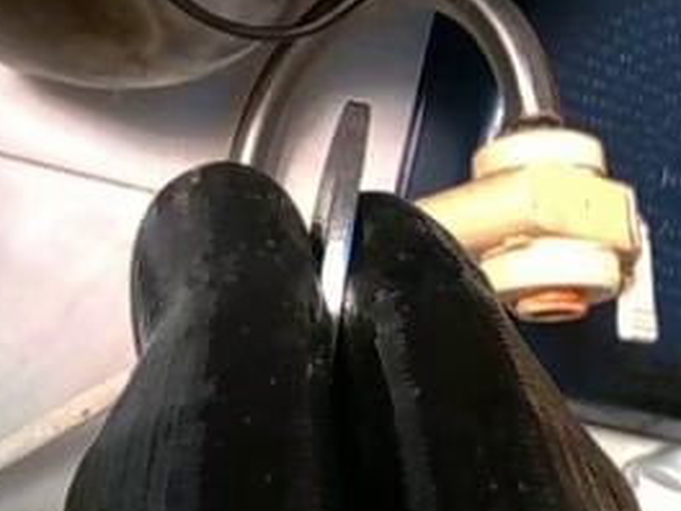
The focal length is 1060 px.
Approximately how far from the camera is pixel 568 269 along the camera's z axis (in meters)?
0.34

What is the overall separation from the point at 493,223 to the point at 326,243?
0.834 feet

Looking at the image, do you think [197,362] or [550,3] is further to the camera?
[550,3]

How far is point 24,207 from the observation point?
1.457 ft

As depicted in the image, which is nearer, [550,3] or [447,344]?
[447,344]

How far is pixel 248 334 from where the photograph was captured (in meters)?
0.07

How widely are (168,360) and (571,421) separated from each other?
2.7 centimetres

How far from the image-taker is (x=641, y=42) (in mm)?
524

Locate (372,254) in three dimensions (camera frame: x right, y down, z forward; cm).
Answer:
(0.2, 0.0, 8.5)

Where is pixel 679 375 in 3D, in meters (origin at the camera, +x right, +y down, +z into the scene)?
(0.179, 0.062, 0.573)

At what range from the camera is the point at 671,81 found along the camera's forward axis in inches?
21.02

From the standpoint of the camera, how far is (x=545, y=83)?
1.167 ft

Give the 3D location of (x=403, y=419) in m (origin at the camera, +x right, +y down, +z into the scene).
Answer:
(0.004, 0.010, 0.068)

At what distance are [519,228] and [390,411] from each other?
274 mm

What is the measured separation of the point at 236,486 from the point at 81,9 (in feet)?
0.98

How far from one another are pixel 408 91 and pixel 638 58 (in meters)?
0.12

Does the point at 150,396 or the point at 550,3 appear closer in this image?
the point at 150,396

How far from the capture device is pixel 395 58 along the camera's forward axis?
21.19 inches

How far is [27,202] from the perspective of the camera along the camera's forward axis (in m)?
0.45

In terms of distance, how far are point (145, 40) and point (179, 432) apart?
0.998ft

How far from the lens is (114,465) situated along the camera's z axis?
0.213 feet
